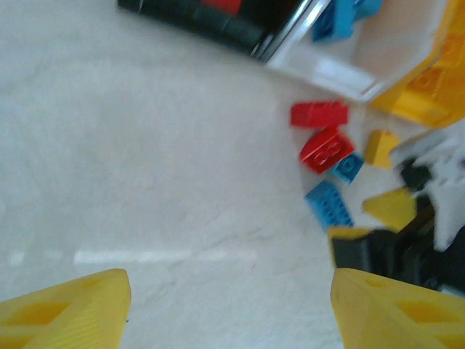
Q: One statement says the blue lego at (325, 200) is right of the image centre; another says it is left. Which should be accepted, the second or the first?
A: the first
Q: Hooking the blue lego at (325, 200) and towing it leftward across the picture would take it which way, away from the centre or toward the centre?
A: toward the centre
